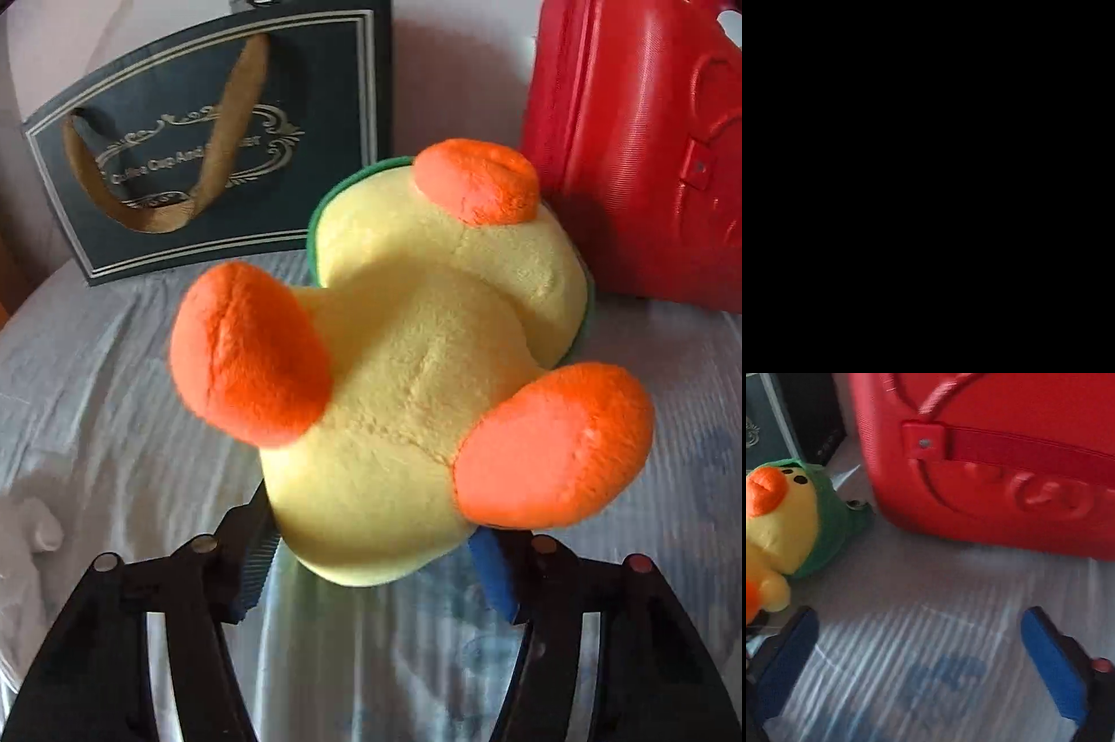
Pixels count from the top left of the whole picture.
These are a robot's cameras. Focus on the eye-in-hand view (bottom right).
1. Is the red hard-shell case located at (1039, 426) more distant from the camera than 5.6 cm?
Yes
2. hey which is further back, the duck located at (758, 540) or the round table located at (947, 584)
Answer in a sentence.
The round table is farther.
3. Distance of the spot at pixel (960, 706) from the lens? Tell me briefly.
18.8 cm, roughly.
